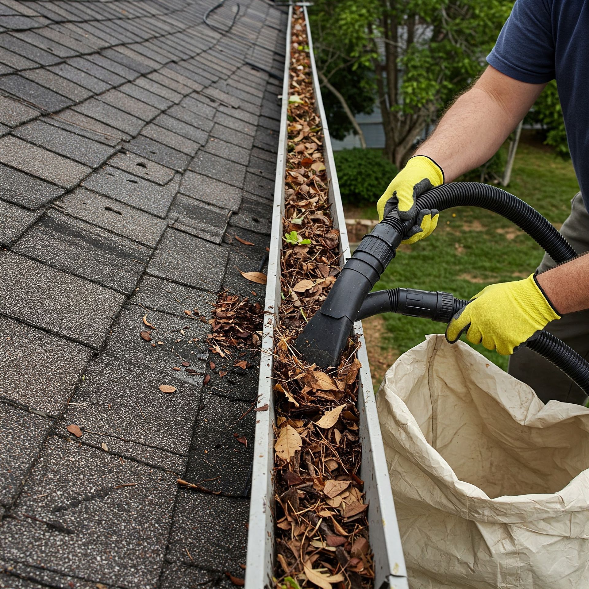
Exceeds 7 cm in width: the pile of brown leaves at pixel (235, 323)? Answer: yes
dist the yellow knit glove at pixel (503, 315) to the pile of brown leaves at pixel (235, 323)? Give it in centimetres. Roughly is fine. Answer: 45 cm
Would a 25 cm slot accommodate the yellow knit glove at pixel (503, 315) widthwise? Answer: yes
